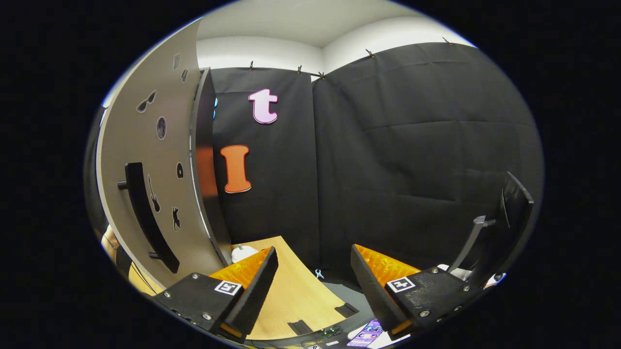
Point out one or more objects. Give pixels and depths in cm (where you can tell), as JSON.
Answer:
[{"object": "phone", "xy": [366, 334]}, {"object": "wooden tabletop", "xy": [291, 295], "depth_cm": 17.5}, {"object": "dark monitor", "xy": [509, 213]}, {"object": "long dark handle", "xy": [145, 213]}, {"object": "cabinet door", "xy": [155, 170]}]

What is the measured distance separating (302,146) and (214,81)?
0.340m

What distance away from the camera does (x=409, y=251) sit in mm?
254

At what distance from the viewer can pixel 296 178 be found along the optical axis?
0.429m

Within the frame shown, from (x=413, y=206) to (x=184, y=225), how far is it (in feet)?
1.159

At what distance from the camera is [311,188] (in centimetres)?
45.3

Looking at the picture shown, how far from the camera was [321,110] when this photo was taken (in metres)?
0.425

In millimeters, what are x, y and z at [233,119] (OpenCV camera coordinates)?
(-194, -164, 325)

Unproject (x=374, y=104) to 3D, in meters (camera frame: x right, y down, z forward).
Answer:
(0.141, -0.188, 0.295)

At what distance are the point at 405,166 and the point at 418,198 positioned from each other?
0.076 m

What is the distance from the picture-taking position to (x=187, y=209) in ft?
0.383

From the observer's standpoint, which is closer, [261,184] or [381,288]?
[381,288]

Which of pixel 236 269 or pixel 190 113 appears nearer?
pixel 236 269

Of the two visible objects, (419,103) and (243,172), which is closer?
(419,103)

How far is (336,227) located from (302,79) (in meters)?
0.529

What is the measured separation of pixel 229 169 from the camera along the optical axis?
340 mm

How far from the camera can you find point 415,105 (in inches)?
8.65

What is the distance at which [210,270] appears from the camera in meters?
0.119
